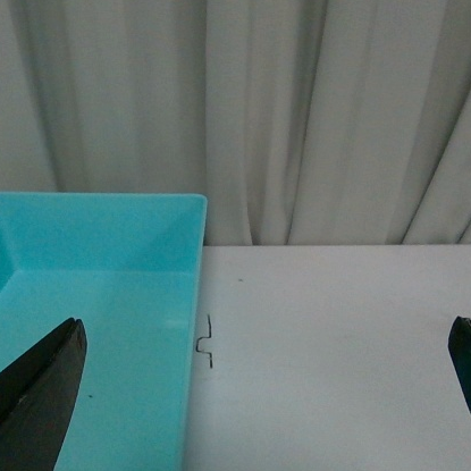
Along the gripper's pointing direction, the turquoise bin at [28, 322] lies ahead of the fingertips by 27.8 centimeters.
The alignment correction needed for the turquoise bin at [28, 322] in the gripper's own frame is 20.6 centimeters left and 25.1 centimeters down.
